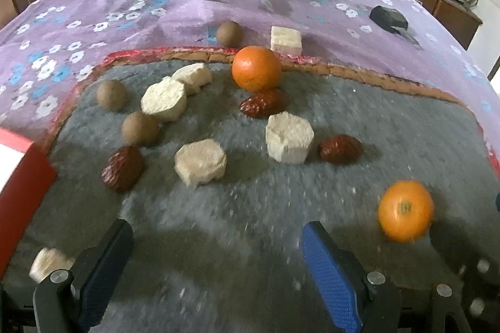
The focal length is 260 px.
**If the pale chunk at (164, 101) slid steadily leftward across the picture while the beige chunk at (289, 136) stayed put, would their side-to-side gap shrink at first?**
No

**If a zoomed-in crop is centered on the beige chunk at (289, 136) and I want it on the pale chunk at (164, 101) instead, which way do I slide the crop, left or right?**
Left

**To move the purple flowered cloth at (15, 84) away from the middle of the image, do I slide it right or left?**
Left

